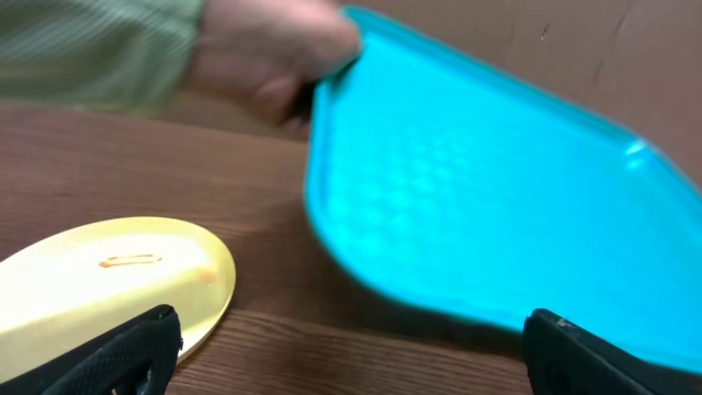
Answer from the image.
* **the surface at [201, 328] depth from viewpoint:** 265 mm
* **the surface at [206, 335] depth from viewpoint:** 262 mm
* **the surface at [426, 213] depth from viewpoint:** 200 mm
* **the surface at [550, 330] depth from viewpoint:** 84 mm
* **the surface at [621, 333] depth from viewpoint:** 196 mm
* **the surface at [342, 33] depth from viewpoint:** 197 mm
* **Euclidean the surface at [185, 72]–the surface at [206, 335]:** 190 mm
